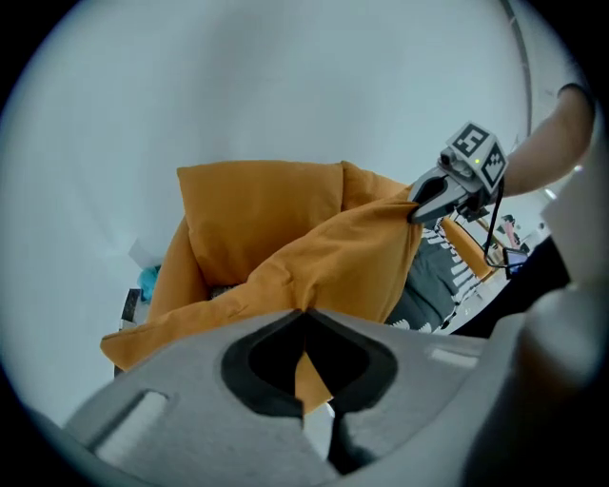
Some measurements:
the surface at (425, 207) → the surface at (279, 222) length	31.9 centimeters.
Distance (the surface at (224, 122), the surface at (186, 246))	37.3 centimeters.
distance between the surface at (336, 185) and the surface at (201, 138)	44.6 centimeters.
